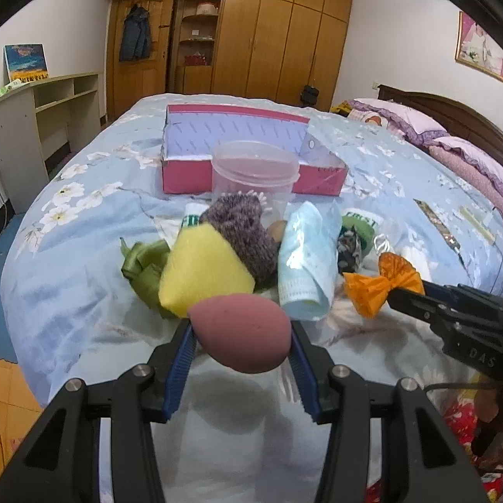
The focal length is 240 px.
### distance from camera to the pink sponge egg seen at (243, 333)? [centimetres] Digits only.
9.8

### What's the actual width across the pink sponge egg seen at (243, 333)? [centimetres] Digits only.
4.3

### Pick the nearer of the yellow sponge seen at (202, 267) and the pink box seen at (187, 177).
yellow sponge

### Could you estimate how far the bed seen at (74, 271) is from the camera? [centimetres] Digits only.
19.2

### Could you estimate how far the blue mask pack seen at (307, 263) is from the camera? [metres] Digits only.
0.183

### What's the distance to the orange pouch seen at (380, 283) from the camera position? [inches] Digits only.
6.3

